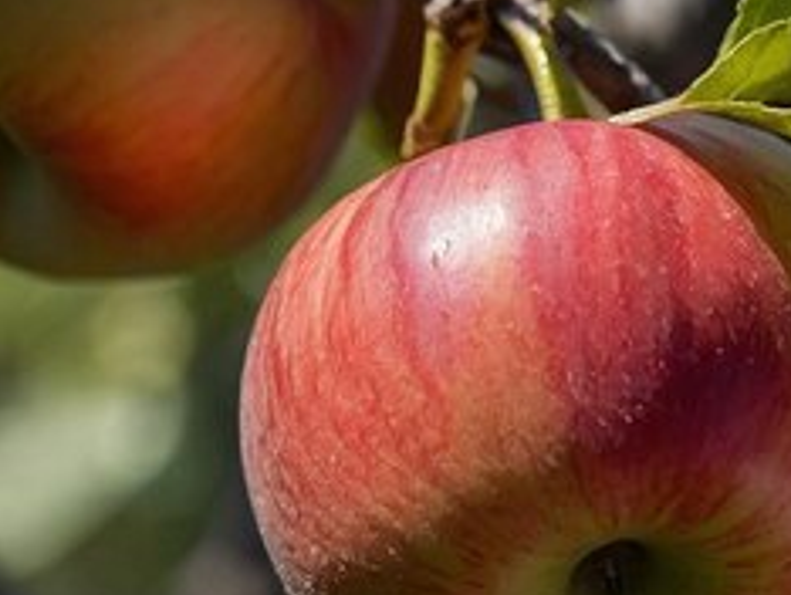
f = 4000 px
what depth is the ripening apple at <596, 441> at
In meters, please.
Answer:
0.405 meters
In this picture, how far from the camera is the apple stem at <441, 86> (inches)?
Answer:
17.8 inches
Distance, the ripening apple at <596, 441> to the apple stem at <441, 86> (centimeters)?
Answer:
6.4 centimeters
